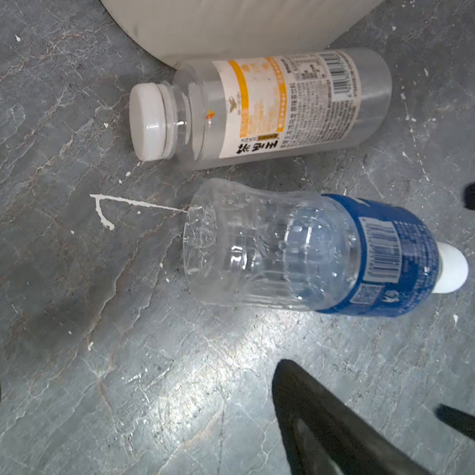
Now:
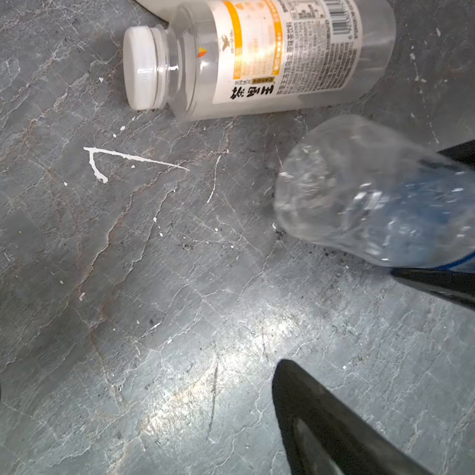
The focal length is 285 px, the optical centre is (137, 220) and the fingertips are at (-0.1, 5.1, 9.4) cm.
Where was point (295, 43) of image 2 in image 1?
[299, 103]
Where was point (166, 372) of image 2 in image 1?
[175, 418]
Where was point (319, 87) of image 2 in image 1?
[320, 140]
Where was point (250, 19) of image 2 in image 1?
[256, 80]
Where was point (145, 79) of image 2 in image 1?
[154, 134]
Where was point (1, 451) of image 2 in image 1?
out of view
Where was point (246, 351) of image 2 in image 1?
[252, 394]
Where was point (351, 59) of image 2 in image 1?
[350, 115]
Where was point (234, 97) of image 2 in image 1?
[240, 152]
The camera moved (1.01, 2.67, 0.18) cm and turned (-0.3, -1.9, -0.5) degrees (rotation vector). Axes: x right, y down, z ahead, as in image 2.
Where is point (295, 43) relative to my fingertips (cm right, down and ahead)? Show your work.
Match in image 1: (299, 103)
Lens distortion: small
Corrected for the turn = (299, 103) rotated by (0.3, 1.9, 0.5) degrees = (313, 100)
Disparity in y = 100 − 43 = 57 px
Pixels from centre = 100 − 220 = -120 px
Depth = (focal length × move down − pixels from centre × move ahead) ÷ disparity = (285 × 2.67 − (-120) × 0.18) ÷ 57 = (760.95 − (-21.6)) ÷ 57 = 782.55 ÷ 57 = 13.7 cm
Right of the camera ≈ 7.6 cm
Down from the camera ≈ -7.9 cm
Offset = (right, down, depth) − fingertips = (7.6, -7.9, 13.7) − (-0.1, 5.1, 9.4) = (7.7, -13.0, 4.3) cm
Is that point where the fingertips would close? no
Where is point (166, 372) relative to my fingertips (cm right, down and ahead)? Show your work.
Match in image 1: (175, 418)
Lens distortion: small
Corrected for the turn = (175, 418) rotated by (0.3, 1.9, 0.5) degrees = (183, 417)
Disparity in y = 417 − 372 = 45 px
Pixels from centre = 417 − 220 = 197 px
Depth = (focal length × move down − pixels from centre × move ahead) ÷ disparity = (285 × 2.67 − 197 × 0.18) ÷ 45 = (760.95 − 35.46) ÷ 45 = 725.49 ÷ 45 = 16.1 cm
Right of the camera ≈ 1.7 cm
Down from the camera ≈ 8.1 cm
Offset = (right, down, depth) − fingertips = (1.7, 8.1, 16.1) − (-0.1, 5.1, 9.4) = (1.8, 3.0, 6.7) cm
Is that point where the fingertips would close? no
